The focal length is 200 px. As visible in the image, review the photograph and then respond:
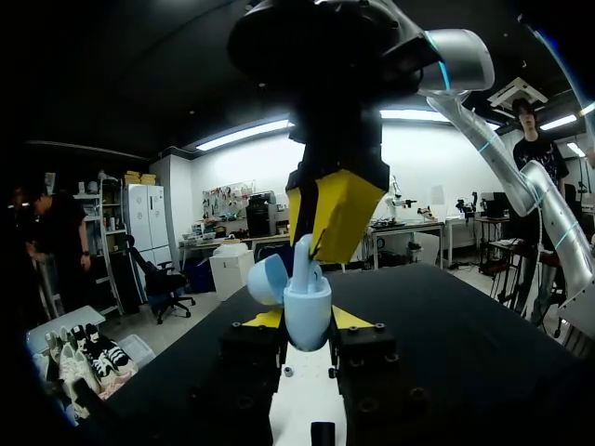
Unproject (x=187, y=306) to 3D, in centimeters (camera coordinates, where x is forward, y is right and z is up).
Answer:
(216.8, -169.4, -98.5)

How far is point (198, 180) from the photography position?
3.459 m

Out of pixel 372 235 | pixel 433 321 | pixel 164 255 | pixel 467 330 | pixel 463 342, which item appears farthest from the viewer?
pixel 164 255

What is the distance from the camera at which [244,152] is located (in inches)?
129.35

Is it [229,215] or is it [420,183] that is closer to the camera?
[420,183]

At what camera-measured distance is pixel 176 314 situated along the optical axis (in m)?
1.899

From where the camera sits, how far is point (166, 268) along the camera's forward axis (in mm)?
1785

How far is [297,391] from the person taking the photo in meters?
0.188

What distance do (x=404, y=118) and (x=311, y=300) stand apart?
352.6 cm

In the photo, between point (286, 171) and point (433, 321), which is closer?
point (433, 321)

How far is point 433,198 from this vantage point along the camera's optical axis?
254.9cm

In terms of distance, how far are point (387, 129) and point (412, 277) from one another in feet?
10.634

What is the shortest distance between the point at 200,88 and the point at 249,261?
293.1cm

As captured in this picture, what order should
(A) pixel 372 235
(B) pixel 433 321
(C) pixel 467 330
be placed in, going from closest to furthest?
(C) pixel 467 330 → (B) pixel 433 321 → (A) pixel 372 235

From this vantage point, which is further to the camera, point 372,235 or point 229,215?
point 229,215

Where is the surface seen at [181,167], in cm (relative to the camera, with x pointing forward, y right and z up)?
(316.4, -260.5, 134.1)

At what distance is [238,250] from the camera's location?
220.4cm

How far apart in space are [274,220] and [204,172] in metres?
2.021

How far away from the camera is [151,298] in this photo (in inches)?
74.37

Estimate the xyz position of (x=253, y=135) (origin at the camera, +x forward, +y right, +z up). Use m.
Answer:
(3.243, -1.086, 1.862)

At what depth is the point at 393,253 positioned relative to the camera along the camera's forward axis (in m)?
2.862

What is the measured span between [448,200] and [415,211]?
0.793 meters

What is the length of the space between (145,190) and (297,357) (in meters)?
3.563
